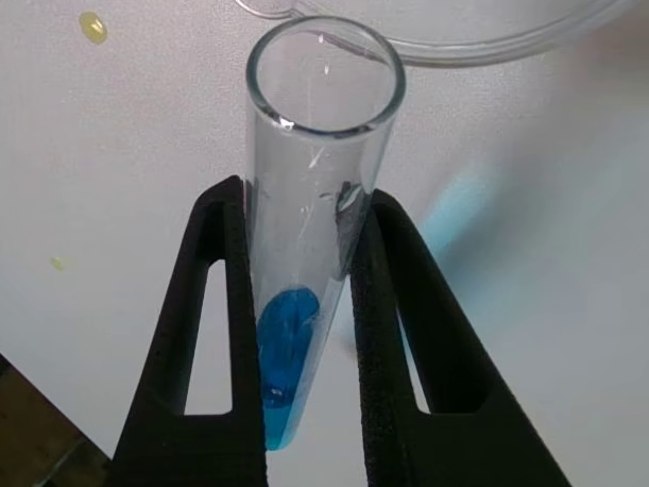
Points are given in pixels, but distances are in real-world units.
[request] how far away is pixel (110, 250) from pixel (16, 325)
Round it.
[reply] 14 cm
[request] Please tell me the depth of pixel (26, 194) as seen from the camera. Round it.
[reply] 29 cm
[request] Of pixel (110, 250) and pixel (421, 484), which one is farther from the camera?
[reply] pixel (110, 250)
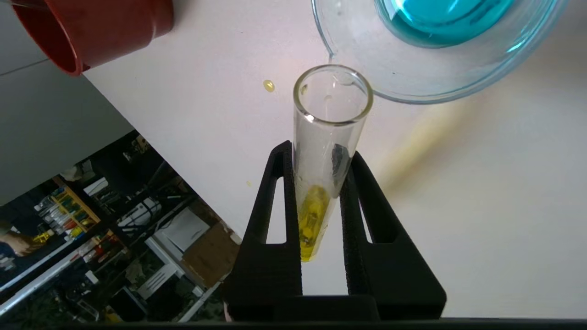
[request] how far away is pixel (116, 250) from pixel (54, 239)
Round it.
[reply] 40 cm
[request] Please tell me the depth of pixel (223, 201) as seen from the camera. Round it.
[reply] 43 cm
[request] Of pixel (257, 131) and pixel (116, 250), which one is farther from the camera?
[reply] pixel (116, 250)
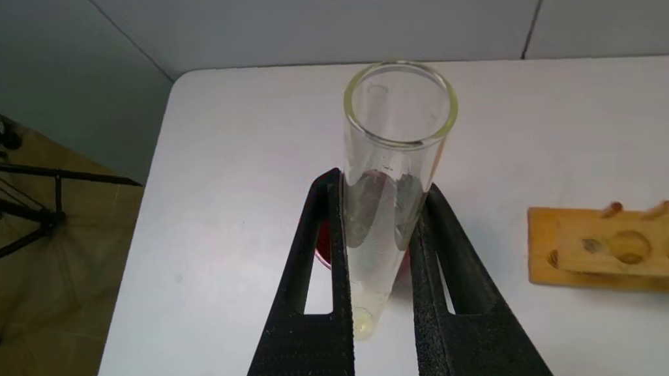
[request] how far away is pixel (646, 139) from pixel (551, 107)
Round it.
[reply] 8 cm
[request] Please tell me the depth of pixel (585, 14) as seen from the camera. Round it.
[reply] 36 cm
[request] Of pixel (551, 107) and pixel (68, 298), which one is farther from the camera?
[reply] pixel (68, 298)
